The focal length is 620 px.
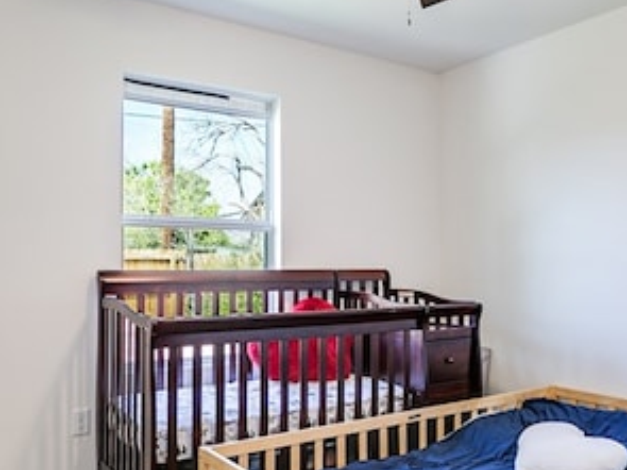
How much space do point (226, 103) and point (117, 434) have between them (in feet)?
5.88

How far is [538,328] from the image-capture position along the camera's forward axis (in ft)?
11.3

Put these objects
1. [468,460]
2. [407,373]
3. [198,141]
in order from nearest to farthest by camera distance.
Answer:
[468,460], [407,373], [198,141]

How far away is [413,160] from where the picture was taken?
13.2 ft

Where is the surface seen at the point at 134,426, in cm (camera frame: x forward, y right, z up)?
(235, -68, -73)

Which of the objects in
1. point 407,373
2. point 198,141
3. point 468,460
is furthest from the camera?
point 198,141

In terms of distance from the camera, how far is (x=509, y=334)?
3.62m

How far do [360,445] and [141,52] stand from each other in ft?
6.91

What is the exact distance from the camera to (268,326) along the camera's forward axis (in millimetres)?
2394

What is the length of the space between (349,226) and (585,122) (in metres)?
1.42

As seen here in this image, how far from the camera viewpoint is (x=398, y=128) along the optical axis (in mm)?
3953

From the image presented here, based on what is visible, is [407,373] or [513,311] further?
[513,311]

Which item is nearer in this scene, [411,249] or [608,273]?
[608,273]

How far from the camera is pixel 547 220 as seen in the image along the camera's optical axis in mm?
3430

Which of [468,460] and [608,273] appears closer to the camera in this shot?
[468,460]

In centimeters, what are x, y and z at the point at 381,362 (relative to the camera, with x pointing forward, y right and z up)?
(301, 34, -63)

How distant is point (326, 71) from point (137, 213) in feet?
4.57

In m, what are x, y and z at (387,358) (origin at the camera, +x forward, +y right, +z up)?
(2.91, 0.36, -0.59)

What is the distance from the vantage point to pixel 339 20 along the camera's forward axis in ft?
10.7

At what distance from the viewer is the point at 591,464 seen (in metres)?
2.08

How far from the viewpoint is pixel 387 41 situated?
3564mm

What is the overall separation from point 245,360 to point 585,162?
2107 millimetres

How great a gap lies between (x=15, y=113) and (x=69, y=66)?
0.32 m
